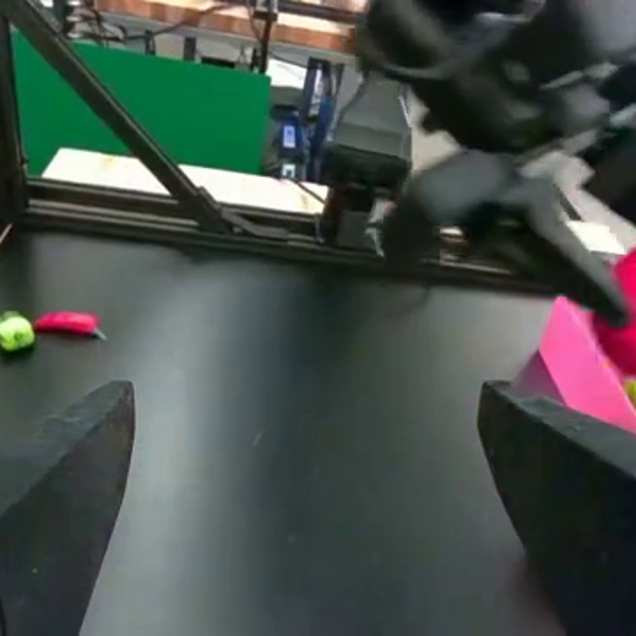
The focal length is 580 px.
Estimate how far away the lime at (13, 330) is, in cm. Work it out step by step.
Actual span ≈ 3.4 cm
Edges: (7, 312), (21, 352)
Apparent span = √((21 − 7)² + (352 − 312)²) = 42 px
Distance from the camera = focal length × actual span ÷ apparent span = 580 × 3.4 ÷ 42 = 47.0 cm
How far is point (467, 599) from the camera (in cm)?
36.4
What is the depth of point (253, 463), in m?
0.419
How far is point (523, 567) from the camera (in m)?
0.387
